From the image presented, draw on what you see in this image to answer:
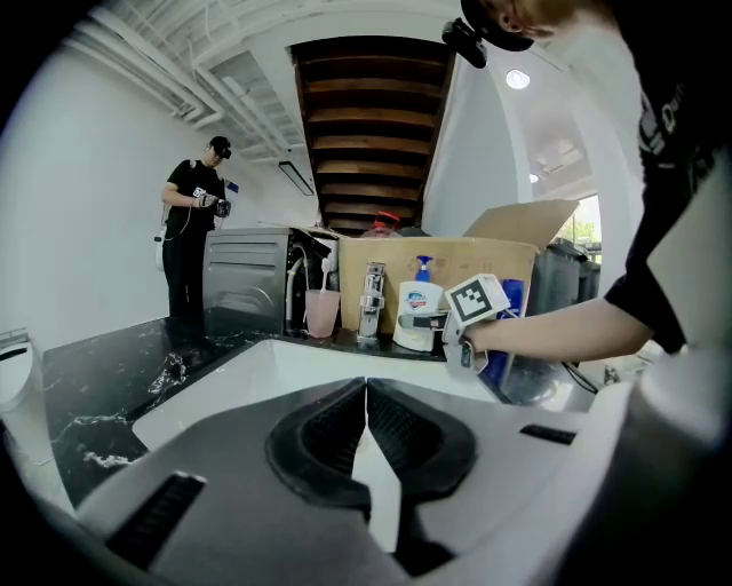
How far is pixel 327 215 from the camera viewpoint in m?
2.38

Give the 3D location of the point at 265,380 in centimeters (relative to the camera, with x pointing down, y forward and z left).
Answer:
(17.9, 30.1, 20.4)

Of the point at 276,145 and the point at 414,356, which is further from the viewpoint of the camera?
the point at 276,145

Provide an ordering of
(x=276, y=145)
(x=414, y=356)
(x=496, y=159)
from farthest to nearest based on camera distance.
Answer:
(x=276, y=145)
(x=496, y=159)
(x=414, y=356)

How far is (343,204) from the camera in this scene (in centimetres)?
223.0

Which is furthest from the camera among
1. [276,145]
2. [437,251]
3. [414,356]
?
[276,145]

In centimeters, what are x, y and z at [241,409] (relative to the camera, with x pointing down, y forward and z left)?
(5.4, 6.0, 5.7)

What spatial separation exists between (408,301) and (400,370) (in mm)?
142

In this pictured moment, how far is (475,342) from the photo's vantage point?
268 mm

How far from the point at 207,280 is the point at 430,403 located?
1.06 metres

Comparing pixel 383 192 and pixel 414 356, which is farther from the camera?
pixel 383 192

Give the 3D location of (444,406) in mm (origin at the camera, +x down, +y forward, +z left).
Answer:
(51, 65, -35)

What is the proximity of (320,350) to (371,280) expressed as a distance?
0.602 ft

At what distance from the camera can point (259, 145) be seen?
5.892 feet

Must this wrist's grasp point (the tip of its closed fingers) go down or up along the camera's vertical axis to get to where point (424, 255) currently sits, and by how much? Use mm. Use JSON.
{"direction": "up", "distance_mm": 133}

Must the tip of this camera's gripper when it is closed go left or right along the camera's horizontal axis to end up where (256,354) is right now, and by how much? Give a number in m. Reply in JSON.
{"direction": "left", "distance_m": 0.229}

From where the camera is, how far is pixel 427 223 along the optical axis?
207.3 cm

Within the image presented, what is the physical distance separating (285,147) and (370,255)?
2.81 meters

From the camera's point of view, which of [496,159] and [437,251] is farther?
[496,159]

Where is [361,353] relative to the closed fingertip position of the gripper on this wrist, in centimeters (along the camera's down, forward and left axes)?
(7.0, 23.2, 1.7)

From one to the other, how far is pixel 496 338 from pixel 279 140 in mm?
3010

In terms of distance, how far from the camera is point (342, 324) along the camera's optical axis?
463mm

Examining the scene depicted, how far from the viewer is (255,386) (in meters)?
0.27

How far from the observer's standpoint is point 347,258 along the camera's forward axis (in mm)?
428

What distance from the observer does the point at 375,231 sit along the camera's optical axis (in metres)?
0.75

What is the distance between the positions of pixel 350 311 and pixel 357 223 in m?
2.31

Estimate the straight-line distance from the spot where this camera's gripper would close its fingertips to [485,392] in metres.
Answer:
0.23
